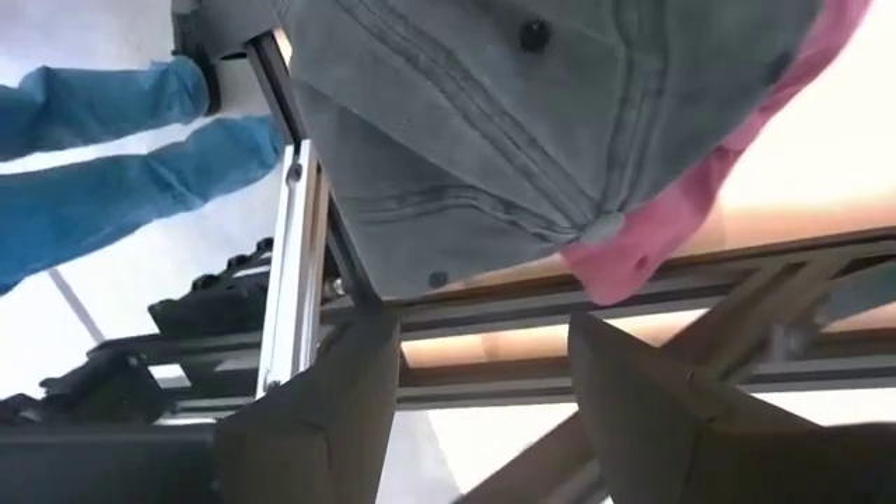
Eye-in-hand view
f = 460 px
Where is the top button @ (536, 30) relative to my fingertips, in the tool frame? 1.7 cm to the right; 7.1 cm up; 5.5 cm forward
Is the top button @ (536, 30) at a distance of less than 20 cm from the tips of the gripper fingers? yes
